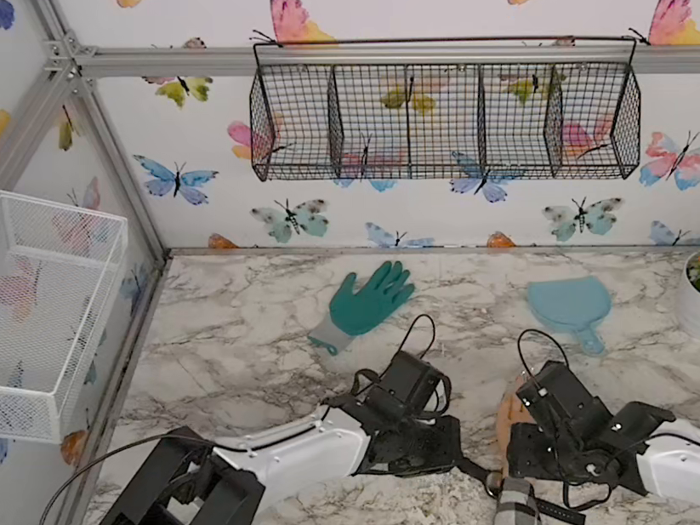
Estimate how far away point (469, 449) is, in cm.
97.2
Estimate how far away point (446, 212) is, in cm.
121.4
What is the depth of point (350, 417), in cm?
66.7
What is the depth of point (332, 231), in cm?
124.7
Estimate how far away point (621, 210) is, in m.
1.204
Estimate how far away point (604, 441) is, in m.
0.619
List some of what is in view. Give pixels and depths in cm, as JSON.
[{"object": "green grey work glove", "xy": [353, 312], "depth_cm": 113.5}]
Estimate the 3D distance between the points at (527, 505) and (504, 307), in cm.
39.8
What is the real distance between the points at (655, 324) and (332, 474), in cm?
71.4
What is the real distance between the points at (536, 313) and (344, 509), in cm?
46.4
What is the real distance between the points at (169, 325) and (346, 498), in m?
0.471
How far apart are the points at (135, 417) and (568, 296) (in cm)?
75.5
